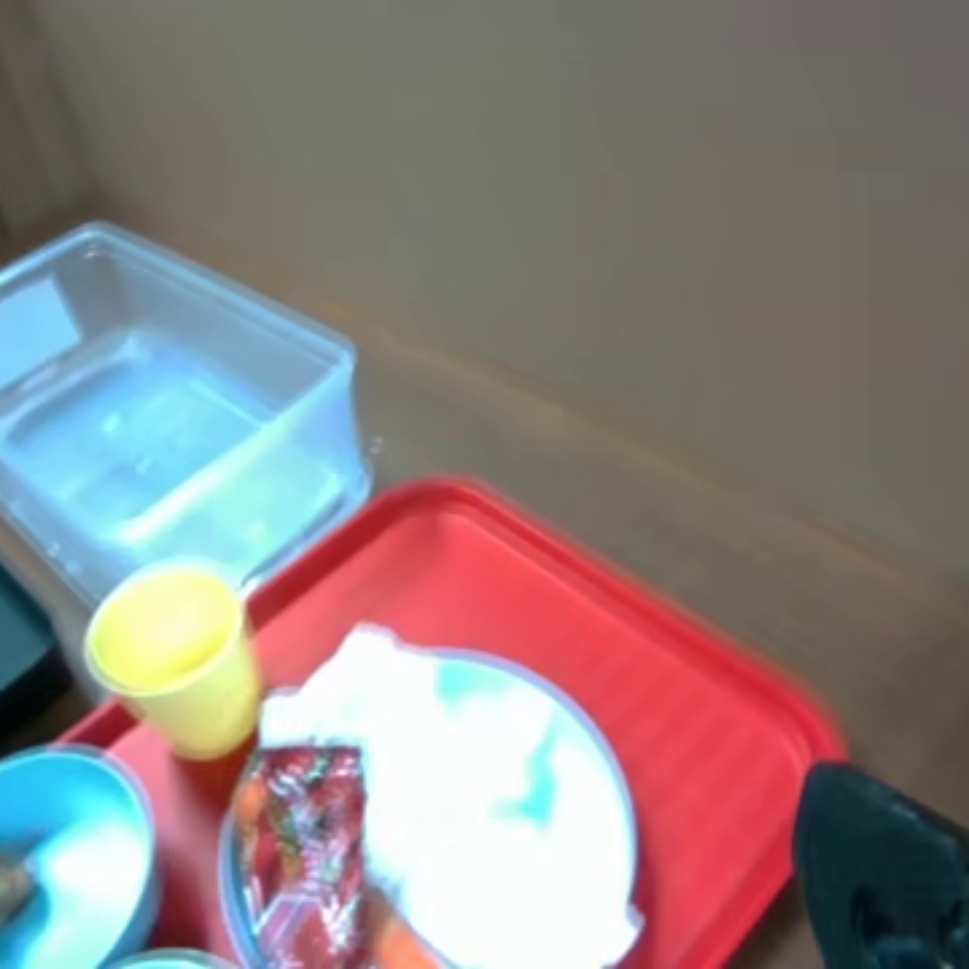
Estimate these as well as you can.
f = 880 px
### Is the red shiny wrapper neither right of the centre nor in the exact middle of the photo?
yes

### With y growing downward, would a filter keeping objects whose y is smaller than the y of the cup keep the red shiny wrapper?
no

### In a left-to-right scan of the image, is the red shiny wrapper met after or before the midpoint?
before

